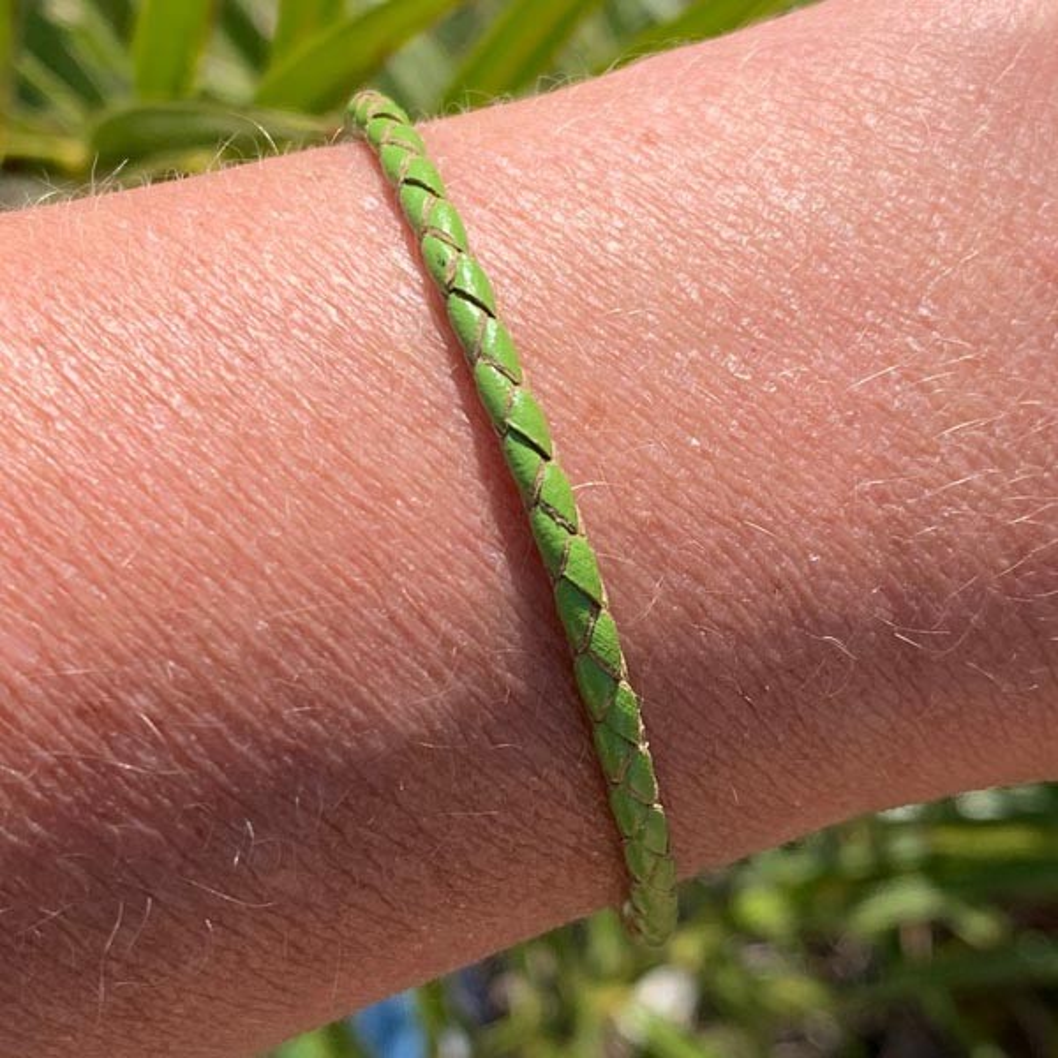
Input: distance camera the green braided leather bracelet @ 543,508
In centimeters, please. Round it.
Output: 14
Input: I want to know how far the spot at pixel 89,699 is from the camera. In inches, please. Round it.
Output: 5
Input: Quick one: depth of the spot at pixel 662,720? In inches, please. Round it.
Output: 6
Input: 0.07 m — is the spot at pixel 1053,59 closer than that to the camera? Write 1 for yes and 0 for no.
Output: 0
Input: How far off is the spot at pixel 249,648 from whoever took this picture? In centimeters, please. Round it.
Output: 14
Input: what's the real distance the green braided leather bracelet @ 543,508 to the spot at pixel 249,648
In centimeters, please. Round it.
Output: 2
